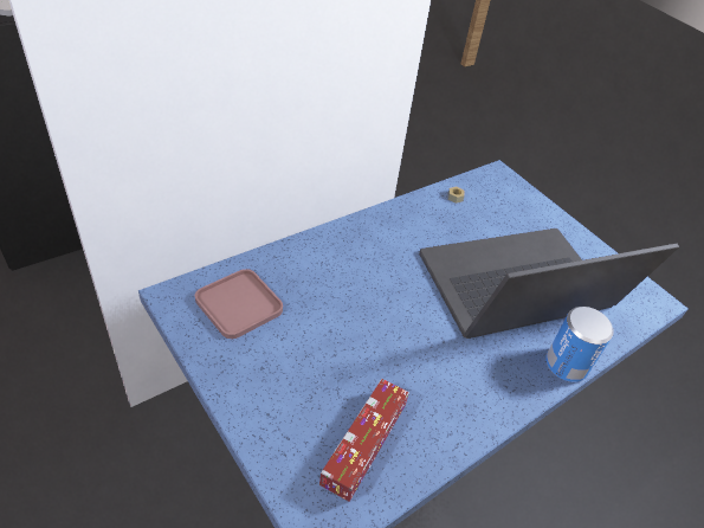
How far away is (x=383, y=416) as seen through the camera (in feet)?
2.737

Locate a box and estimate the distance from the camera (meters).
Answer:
[363,440], 0.805 meters

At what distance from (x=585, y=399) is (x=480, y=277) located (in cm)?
106.7

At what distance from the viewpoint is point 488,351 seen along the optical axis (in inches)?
38.51

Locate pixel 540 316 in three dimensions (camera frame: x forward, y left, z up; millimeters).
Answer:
(1001, -323, -91)

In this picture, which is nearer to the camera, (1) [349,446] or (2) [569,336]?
(1) [349,446]

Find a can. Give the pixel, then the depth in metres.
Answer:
(579, 343), 0.883 metres

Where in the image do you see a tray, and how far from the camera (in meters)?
(238, 303), 0.999 meters

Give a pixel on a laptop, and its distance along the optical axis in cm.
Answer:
[533, 289], 88.4 cm

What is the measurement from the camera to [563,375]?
0.938 m

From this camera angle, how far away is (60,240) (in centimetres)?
210.3

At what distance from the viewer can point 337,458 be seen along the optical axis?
30.89 inches

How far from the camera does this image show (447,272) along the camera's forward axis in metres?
1.082

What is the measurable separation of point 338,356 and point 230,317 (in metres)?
0.186

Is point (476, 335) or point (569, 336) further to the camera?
point (476, 335)

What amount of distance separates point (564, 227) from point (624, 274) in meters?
0.302

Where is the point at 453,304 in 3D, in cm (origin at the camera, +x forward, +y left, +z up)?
(102.8, -17.8, -7.2)

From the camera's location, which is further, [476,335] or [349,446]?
[476,335]

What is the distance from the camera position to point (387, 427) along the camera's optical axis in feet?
2.696

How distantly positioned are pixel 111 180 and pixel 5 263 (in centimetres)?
108.4

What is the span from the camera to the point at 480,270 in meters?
1.095
